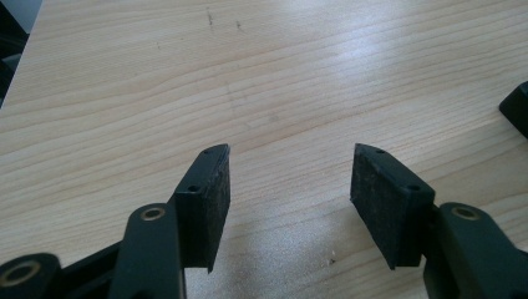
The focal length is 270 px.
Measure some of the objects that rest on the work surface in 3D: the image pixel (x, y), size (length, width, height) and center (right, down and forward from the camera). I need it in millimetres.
black plastic object: [392, 202]; [48, 14, 39]; [46, 20, 105] mm

